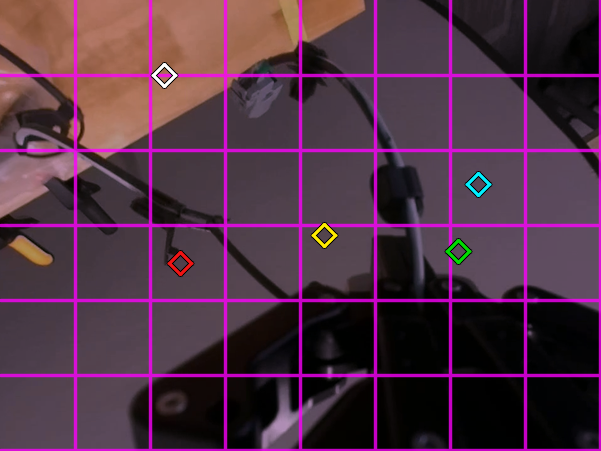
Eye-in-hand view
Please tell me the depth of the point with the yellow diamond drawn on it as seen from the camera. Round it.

88 centimeters.

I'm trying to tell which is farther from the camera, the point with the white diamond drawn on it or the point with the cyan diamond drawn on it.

The point with the cyan diamond drawn on it.

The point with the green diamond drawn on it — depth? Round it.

84 centimeters.

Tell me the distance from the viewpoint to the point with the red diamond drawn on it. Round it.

93 centimeters.

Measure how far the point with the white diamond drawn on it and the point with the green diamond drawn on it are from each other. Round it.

58 centimeters.

